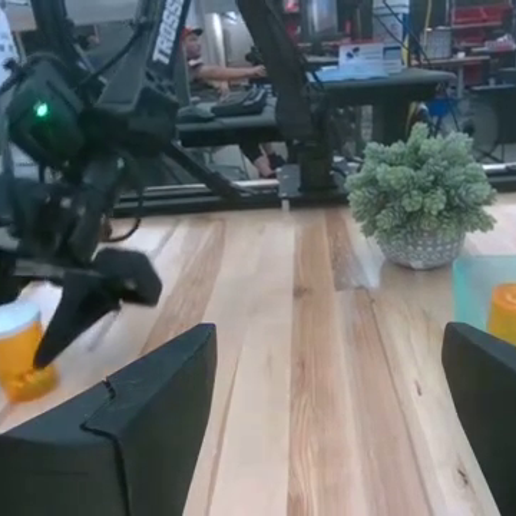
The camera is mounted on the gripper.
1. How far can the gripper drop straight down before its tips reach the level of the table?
I'd estimate 172 mm.
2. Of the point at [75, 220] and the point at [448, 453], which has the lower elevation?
It's the point at [448, 453].
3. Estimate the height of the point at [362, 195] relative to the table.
It's 89 mm up.
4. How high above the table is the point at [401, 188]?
It's 101 mm up.
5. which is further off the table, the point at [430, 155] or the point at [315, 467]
The point at [430, 155] is higher.
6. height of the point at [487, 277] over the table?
It's 57 mm up.
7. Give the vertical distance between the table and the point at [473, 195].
It's 93 mm up.
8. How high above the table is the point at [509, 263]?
It's 66 mm up.
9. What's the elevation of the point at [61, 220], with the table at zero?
It's 124 mm up.
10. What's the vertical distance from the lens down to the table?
It's 235 mm up.
